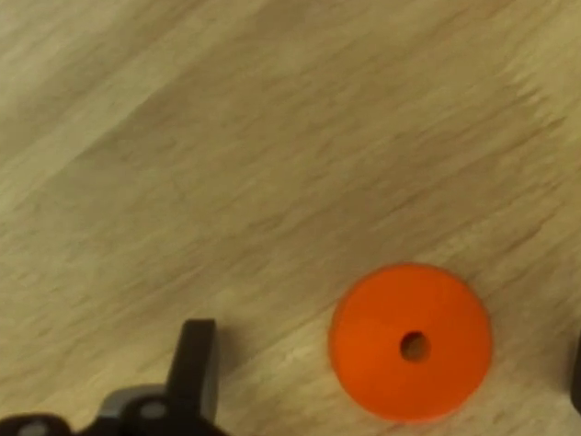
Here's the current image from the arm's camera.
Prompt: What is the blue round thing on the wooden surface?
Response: It's orange, not blue: a round piece with a hole.

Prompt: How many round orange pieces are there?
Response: There is one round orange piece.

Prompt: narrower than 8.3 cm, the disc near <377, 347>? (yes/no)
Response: yes

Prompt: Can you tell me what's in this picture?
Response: A round orange piece with a hole in it lies on a wood-grained surface, with dark gripper parts at the edges of the view.

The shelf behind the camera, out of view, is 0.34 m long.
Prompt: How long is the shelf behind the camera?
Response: 0.34 m

